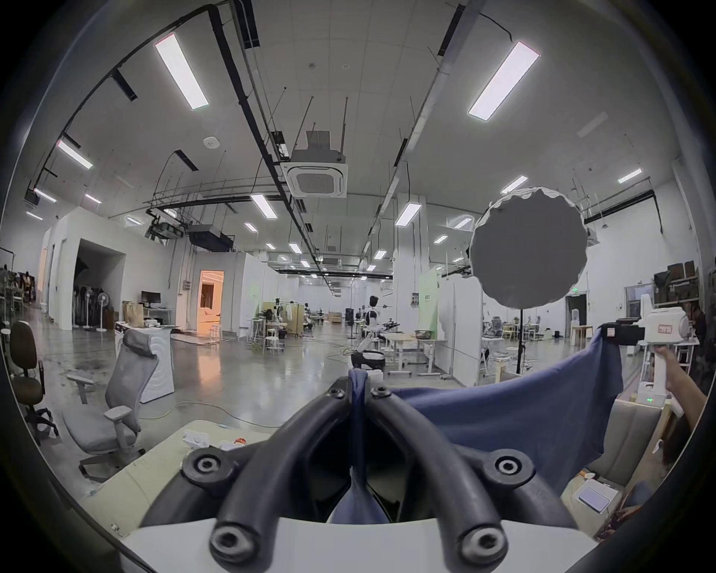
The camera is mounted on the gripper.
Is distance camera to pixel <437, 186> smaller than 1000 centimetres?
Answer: yes
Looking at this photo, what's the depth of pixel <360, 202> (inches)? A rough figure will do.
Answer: 278
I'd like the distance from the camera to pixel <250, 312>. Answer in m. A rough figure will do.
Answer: 6.69
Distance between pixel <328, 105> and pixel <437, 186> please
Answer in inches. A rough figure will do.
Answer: 162
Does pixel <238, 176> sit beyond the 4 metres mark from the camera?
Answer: yes
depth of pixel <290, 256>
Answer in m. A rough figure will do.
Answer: 8.06
